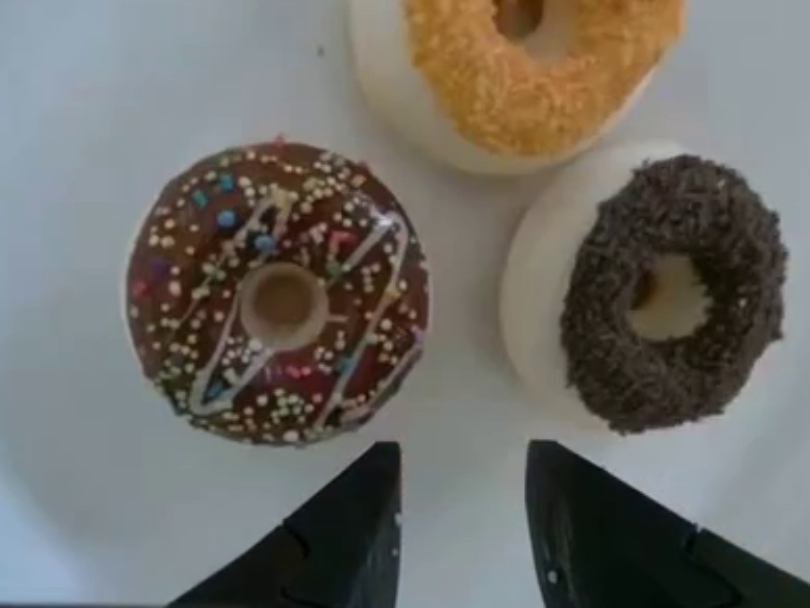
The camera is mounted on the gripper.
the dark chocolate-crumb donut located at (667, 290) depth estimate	11.4 centimeters
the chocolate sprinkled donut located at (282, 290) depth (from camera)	9.2 centimeters
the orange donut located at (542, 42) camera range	9.2 centimeters
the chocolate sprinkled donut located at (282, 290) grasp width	3.8 centimeters
